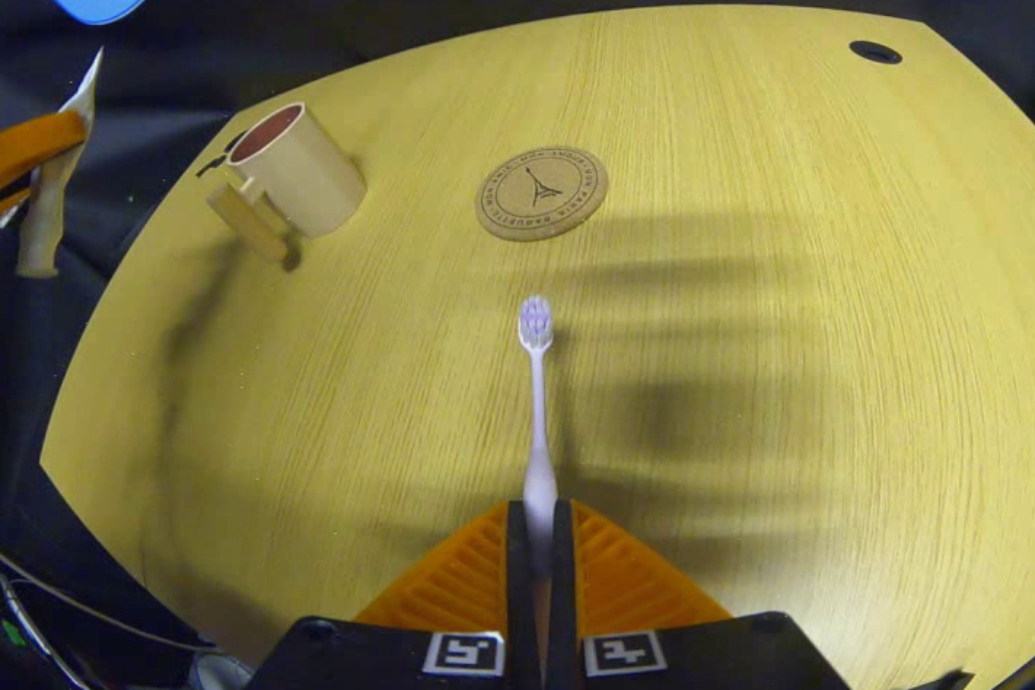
The breadth of the round cork coaster is about 3.6 in.
The round cork coaster lies at roughly 12.0 in from the camera.
Between the toothbrush at [535, 314] and the cup, the lens is nearest to the toothbrush.
